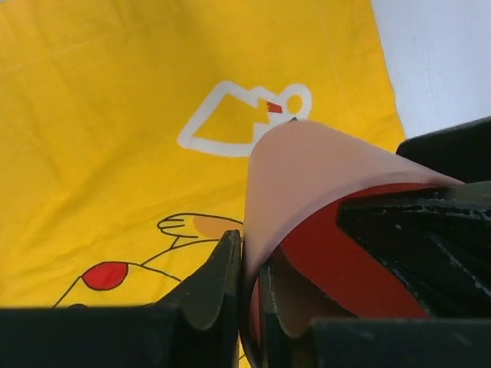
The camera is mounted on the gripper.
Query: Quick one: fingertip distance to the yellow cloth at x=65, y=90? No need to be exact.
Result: 9 in
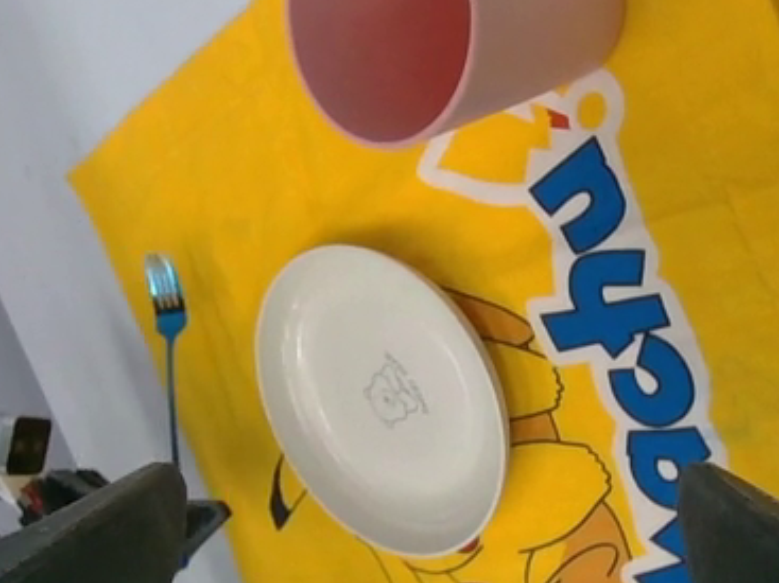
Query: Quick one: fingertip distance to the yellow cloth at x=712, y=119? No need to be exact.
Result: 10 in
